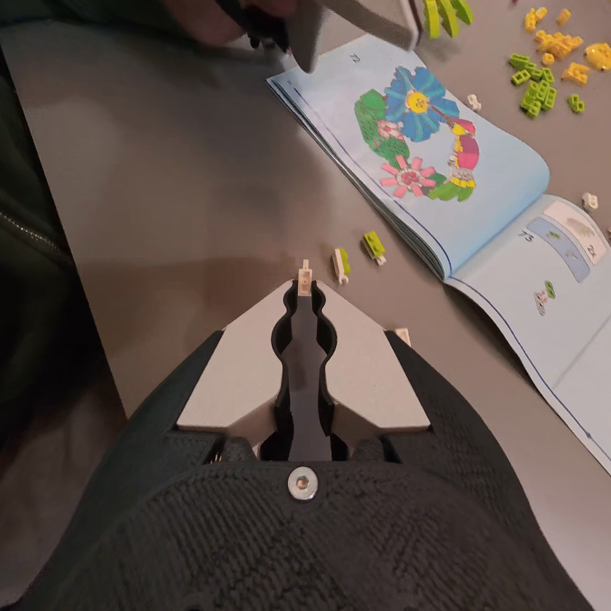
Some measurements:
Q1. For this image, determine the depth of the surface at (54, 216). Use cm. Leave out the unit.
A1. 16.5

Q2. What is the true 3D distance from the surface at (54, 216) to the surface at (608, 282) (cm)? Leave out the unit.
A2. 39.2

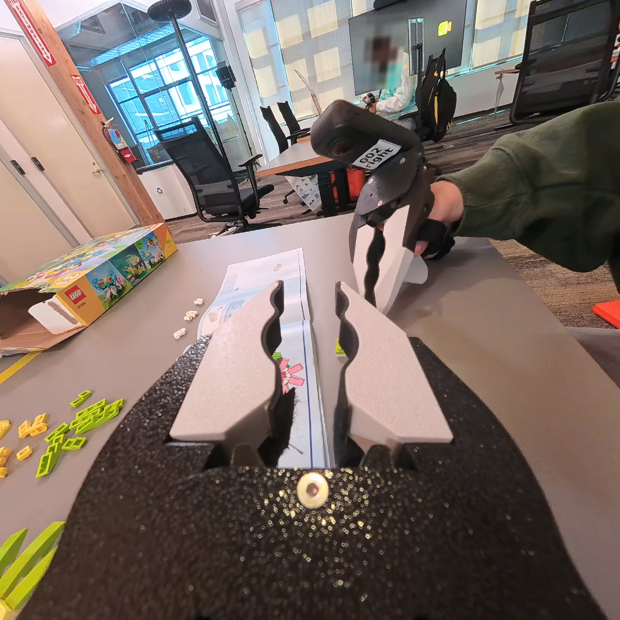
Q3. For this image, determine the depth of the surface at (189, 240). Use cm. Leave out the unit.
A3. 312.2

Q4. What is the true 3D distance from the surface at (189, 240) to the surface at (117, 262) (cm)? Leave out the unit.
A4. 301.9

